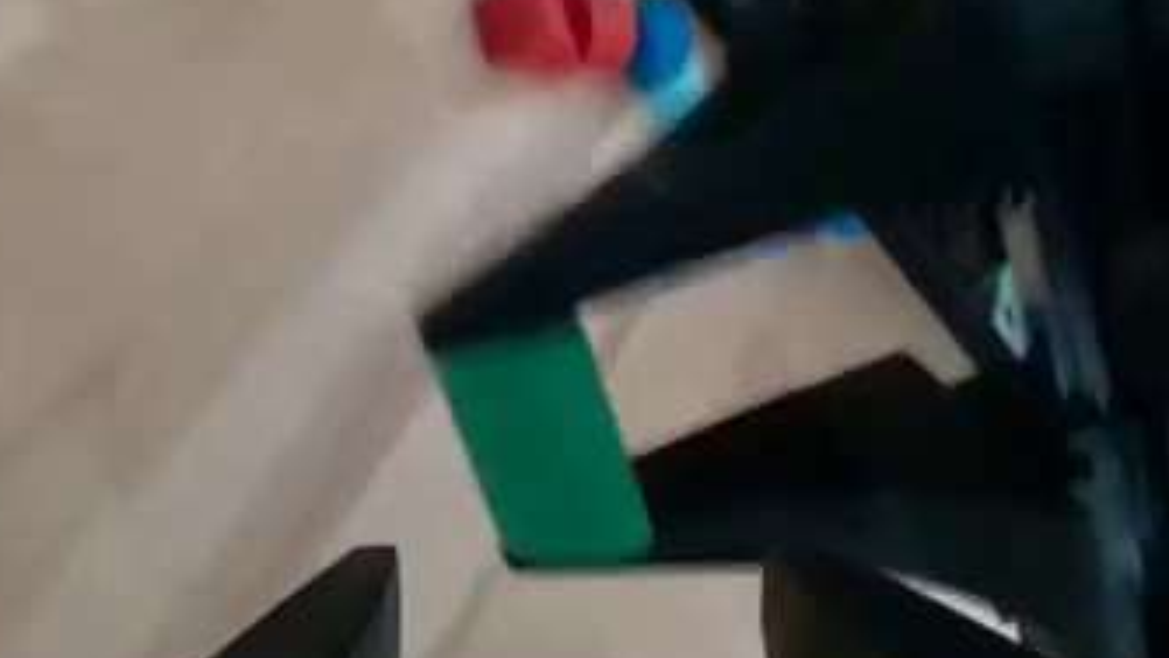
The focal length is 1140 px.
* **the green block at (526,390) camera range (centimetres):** 15
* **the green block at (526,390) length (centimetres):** 3
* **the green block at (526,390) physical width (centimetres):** 2
